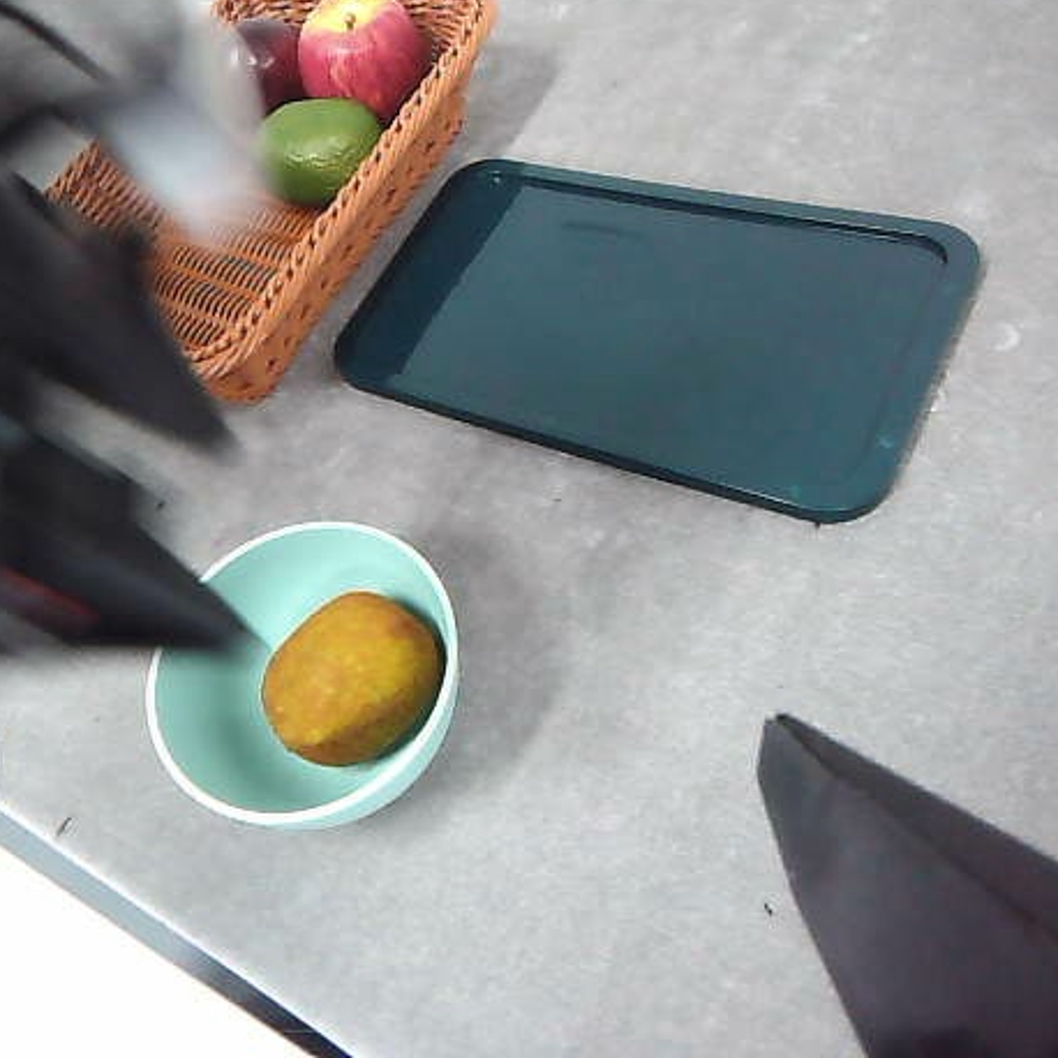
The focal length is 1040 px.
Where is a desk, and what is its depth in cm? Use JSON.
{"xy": [728, 712], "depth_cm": 38.2}
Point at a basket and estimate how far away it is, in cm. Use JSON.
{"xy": [276, 206], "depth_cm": 60.8}
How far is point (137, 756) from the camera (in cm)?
44.6
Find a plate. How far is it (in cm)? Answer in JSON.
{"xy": [664, 333], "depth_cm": 48.1}
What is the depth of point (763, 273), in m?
0.48
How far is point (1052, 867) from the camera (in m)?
0.09
